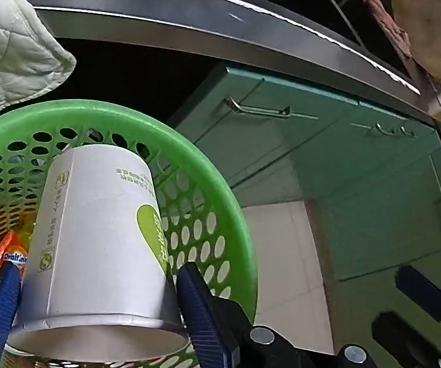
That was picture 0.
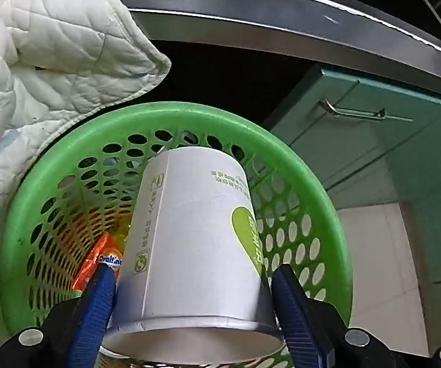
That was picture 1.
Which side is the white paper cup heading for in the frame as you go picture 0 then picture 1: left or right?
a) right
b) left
a) right
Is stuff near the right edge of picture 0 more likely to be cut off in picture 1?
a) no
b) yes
b) yes
